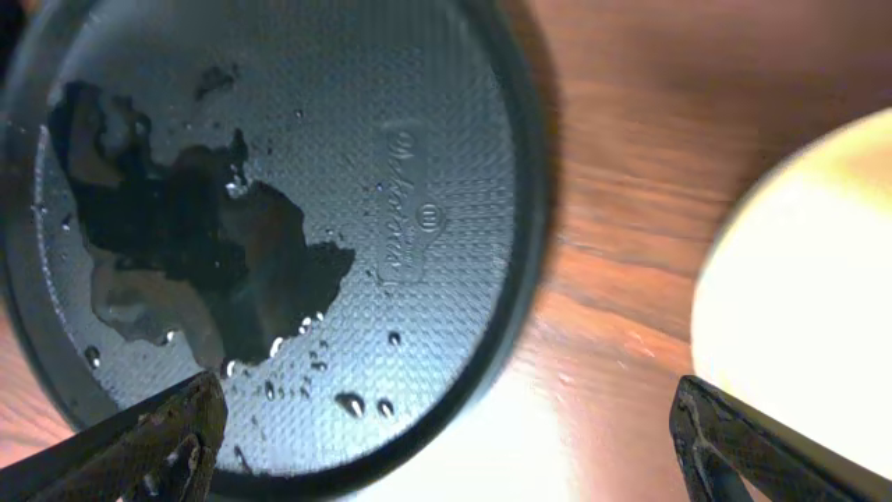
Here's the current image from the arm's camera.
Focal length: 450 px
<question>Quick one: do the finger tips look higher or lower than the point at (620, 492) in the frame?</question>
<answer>higher</answer>
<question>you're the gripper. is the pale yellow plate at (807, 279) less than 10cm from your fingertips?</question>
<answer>no</answer>
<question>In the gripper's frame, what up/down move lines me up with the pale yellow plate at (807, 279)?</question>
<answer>down by 2.3cm</answer>
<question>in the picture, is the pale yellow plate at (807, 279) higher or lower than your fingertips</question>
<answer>higher</answer>
